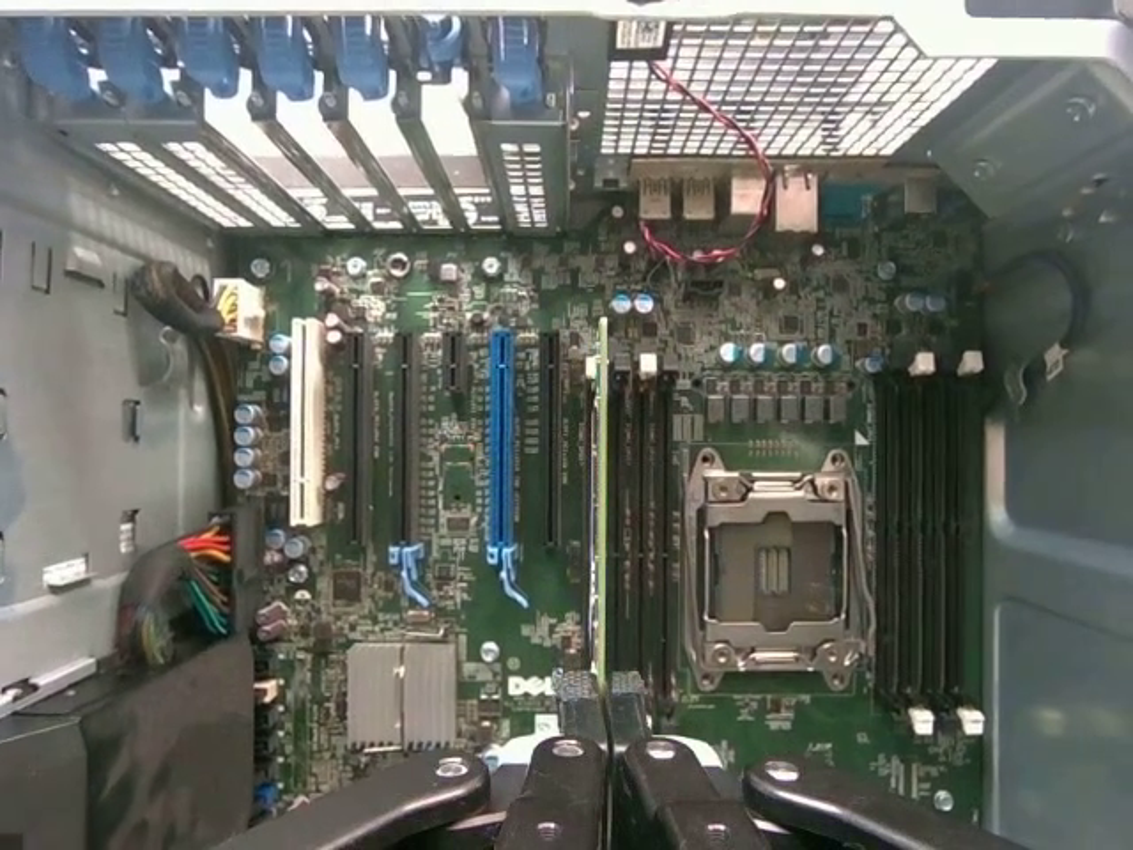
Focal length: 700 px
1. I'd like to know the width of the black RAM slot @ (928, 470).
About 0.045 m.
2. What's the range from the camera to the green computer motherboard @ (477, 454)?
0.302 m or so.
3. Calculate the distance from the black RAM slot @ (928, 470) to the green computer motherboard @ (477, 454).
Approximately 0.194 m.
